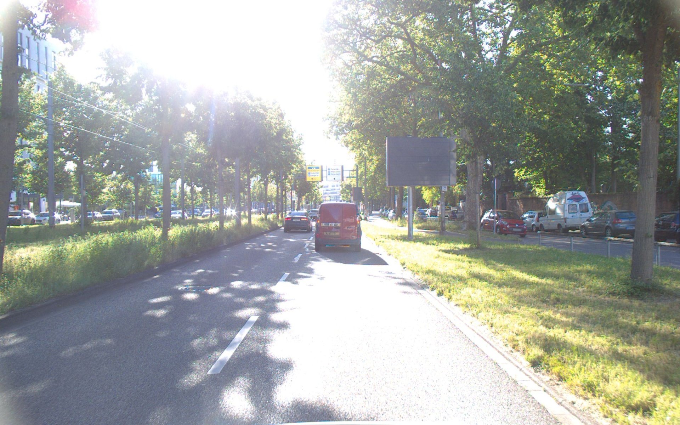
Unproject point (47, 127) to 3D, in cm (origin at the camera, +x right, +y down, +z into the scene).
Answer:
(-1746, -455, 3354)

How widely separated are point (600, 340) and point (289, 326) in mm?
3831

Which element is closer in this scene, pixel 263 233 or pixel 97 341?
pixel 97 341

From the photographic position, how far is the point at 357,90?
3682cm

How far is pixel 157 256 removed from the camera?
14442 millimetres

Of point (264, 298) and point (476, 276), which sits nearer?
point (264, 298)

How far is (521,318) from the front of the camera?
24.7 ft

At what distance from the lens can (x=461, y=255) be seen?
56.6 feet

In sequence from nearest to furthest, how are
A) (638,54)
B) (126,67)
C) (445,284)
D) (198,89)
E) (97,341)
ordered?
(97,341) < (638,54) < (445,284) < (126,67) < (198,89)

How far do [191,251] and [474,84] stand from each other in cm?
1041

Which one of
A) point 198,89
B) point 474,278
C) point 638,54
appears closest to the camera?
point 638,54

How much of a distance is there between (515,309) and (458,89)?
1256 cm

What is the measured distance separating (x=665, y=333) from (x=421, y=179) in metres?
19.1

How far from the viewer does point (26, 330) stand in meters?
7.29

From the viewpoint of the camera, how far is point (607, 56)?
10057 mm

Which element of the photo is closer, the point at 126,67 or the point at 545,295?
the point at 545,295

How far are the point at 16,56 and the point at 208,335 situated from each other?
5911 millimetres

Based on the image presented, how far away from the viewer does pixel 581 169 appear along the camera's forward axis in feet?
141

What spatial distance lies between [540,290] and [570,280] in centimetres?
179

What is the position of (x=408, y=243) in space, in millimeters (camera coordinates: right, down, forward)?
(2567, 1349, 23216)

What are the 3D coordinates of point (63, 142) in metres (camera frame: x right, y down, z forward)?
(-18.12, -4.08, 36.79)

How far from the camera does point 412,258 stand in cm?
1675

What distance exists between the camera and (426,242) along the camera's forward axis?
24028 millimetres
